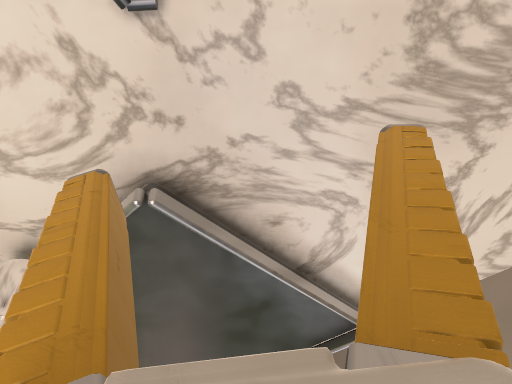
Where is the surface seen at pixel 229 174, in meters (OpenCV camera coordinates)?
(-0.026, -0.017, 0.350)

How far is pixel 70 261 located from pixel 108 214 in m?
0.029

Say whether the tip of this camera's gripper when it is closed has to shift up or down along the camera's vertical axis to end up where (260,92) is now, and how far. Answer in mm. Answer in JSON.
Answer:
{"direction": "up", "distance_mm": 73}

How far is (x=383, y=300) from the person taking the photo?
0.232ft

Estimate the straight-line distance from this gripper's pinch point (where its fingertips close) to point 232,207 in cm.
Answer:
21.6

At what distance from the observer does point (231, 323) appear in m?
0.511

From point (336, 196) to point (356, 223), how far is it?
5.4 cm

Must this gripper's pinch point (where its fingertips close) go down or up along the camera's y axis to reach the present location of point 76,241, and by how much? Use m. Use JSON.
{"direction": "down", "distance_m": 0.023}

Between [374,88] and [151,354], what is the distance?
20.26 inches

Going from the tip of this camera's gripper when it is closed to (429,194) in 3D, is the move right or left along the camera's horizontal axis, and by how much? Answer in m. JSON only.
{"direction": "right", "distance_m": 0.054}

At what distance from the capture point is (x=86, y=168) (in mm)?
336

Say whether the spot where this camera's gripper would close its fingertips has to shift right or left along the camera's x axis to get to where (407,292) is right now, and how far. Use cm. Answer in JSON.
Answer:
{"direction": "right", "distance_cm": 3.5}

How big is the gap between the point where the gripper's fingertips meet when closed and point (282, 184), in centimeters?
19.7

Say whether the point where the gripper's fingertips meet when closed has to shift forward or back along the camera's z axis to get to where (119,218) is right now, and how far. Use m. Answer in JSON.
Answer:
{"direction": "back", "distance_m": 0.020}

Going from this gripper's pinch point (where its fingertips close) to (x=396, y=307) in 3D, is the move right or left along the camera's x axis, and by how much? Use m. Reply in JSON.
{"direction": "right", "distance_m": 0.032}

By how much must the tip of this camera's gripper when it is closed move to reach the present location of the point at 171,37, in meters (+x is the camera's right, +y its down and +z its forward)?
(-0.056, -0.104, 0.090)

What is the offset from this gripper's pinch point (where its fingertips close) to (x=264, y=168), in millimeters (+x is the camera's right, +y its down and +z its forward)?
(13, -15, 179)

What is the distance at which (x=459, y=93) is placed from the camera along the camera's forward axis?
302 mm

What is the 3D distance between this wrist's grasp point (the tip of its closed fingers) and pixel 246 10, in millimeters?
143

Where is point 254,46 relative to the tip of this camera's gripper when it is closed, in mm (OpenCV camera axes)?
(4, -100, 97)
